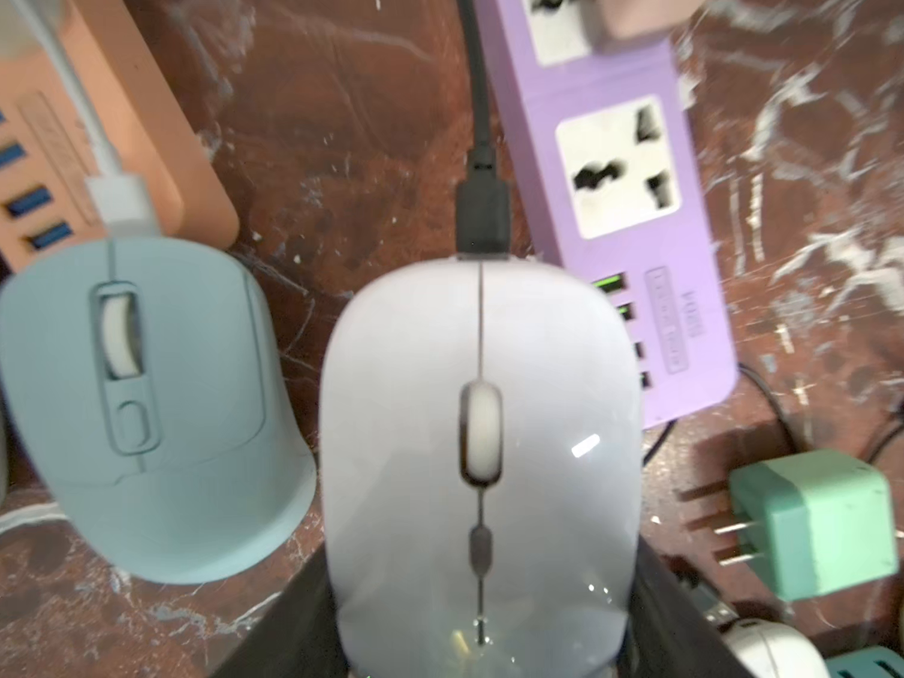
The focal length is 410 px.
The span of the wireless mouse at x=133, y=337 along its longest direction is 9.4 centimeters.
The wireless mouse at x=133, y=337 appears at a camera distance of 9.7 centimeters.
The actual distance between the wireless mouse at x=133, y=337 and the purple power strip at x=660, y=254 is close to 14.6 centimeters.
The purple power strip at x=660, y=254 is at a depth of 12.9 centimeters.
